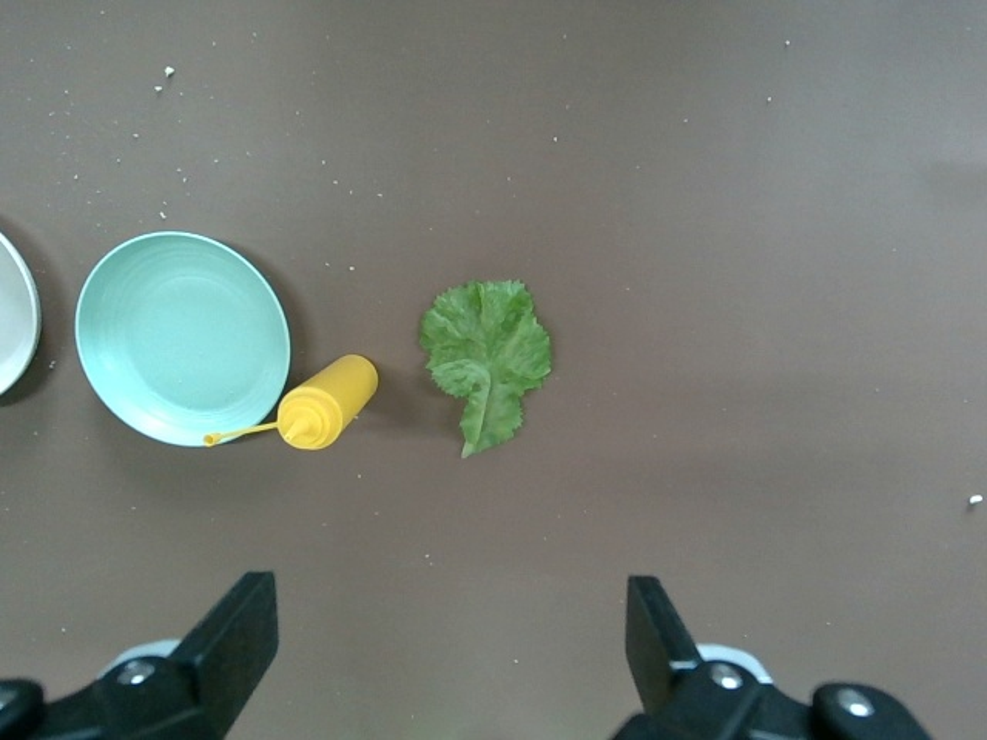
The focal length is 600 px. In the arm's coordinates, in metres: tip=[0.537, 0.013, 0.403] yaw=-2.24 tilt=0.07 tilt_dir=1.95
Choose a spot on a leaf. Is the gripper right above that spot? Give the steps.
Leaf: at (485, 339)
Going straight down, the gripper lands at: (496, 362)
Error right in the image ~ -0.010 m
Error up in the image ~ 0.021 m
Image right, in the arm's axes = (cos(yaw), sin(yaw)) = (cos(-2.24), sin(-2.24)) = (-0.620, -0.784)
Image up, in the arm's axes = (-sin(yaw), cos(yaw)) = (0.784, -0.620)
Move = error right * image right + error up * image up = -0.010 * (-0.620, -0.784) + 0.021 * (0.784, -0.620) = (0.023, -0.005) m
Target = tip + move = (0.537, 0.013) + (0.023, -0.005) = (0.560, 0.008) m
Distance to move = sqrt(0.023**2 + (-0.005)**2) = 0.024 m
Lined up (within 0.02 m)? 0.024 >= 0.02, so no
